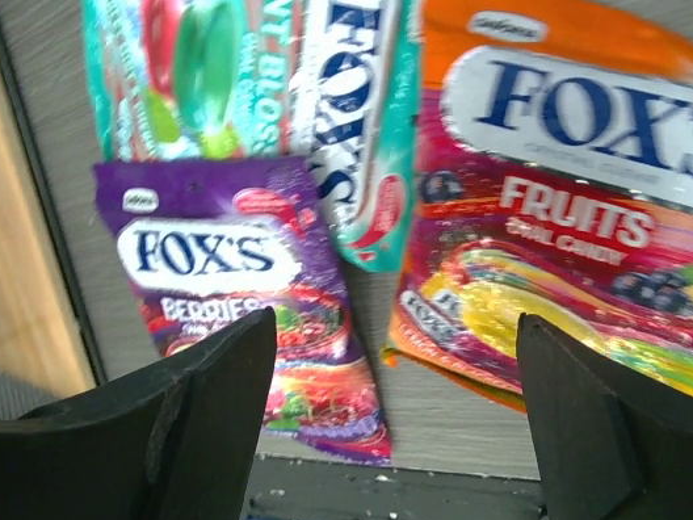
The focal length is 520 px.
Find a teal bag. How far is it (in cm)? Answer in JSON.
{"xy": [355, 82], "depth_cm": 18.5}
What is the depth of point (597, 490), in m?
0.087
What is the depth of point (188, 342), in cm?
24.8
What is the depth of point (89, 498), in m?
0.062
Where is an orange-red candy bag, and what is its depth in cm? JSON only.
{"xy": [605, 171], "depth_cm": 14.6}
